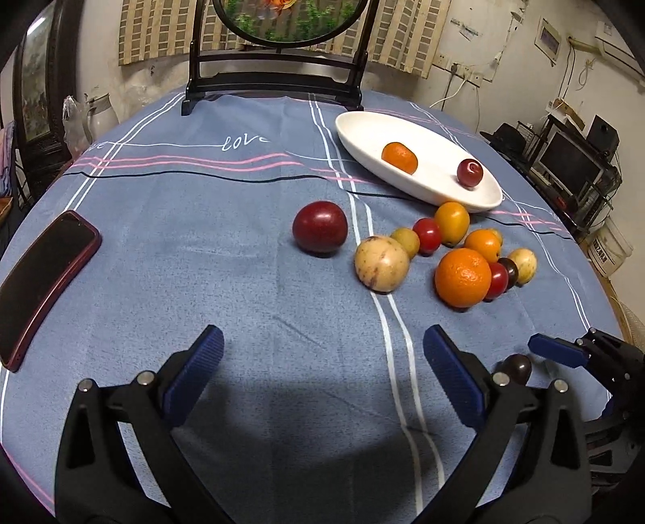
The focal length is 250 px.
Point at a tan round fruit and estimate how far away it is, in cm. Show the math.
Location: (382, 263)
Endpoints: (356, 251), (406, 276)
Size in pixels = √((406 − 356)² + (276 − 251)²) = 56 px
True size ≈ 3.8 cm
Depth = focal length × true size ÷ size in pixels = 250 × 3.8 ÷ 56 = 17.0 cm
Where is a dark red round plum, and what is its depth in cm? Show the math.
Location: (319, 227)
Endpoints: (292, 227), (348, 227)
Size in pixels = 348 − 292 = 56 px
True size ≈ 3.9 cm
Depth = focal length × true size ÷ size in pixels = 250 × 3.9 ÷ 56 = 17.4 cm
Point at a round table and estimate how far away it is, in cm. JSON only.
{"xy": [202, 262], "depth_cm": 15.7}
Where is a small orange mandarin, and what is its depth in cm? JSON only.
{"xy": [399, 157], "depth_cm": 24.8}
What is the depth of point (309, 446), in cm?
9.5
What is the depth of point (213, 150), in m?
0.26
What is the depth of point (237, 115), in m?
0.34
